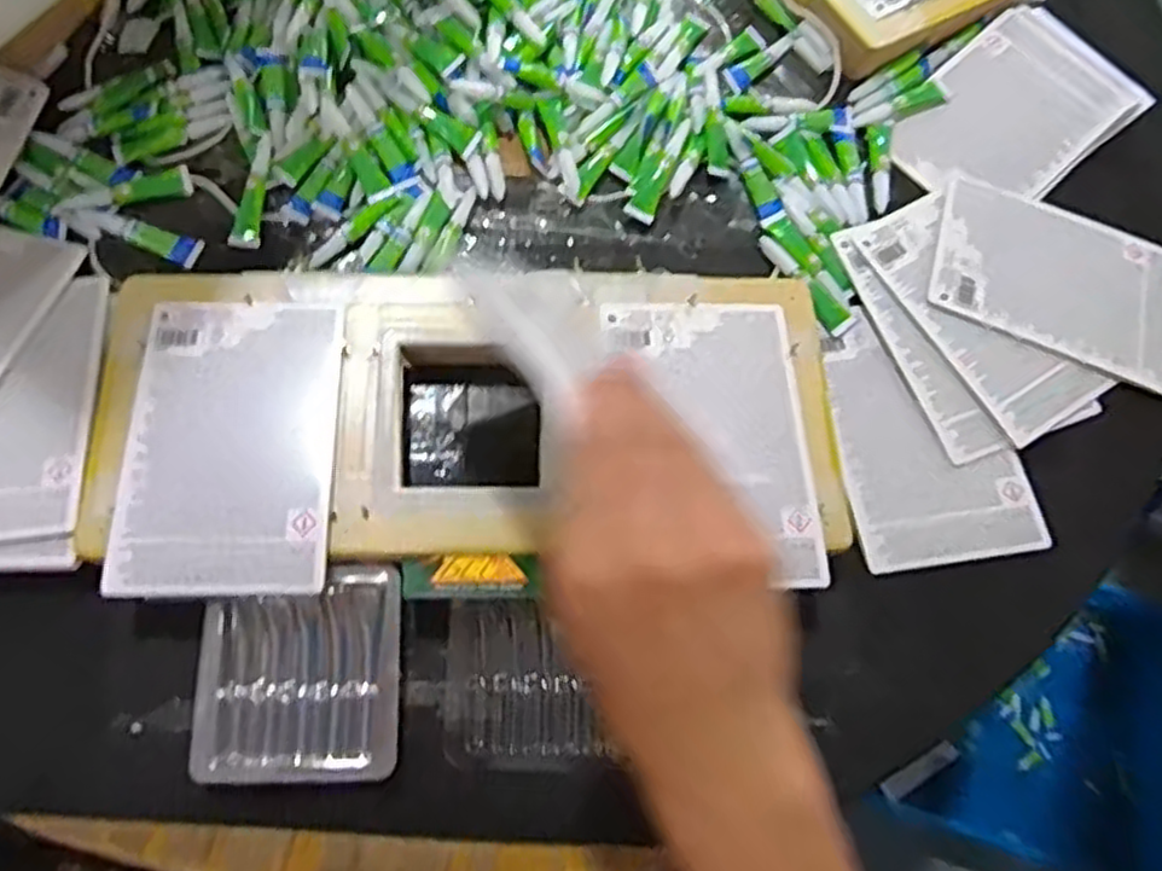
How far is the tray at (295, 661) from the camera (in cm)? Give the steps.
Edges: (331, 568), (330, 784)
Actual size ≈ 11.6 cm
Size in the image = √((331 − 330)² + (784 − 568)²) = 216 px
Focal length ≈ 830 px
Distance = focal length × actual size ÷ size in the image = 830 × 11.6 ÷ 216 = 44.6 cm
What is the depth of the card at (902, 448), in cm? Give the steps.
Edges: (863, 316), (907, 572)
Actual size ≈ 16.5 cm
Size in the image = √((907 − 863)² + (572 − 316)²) = 260 px
Distance = focal length × actual size ÷ size in the image = 830 × 16.5 ÷ 260 = 52.7 cm
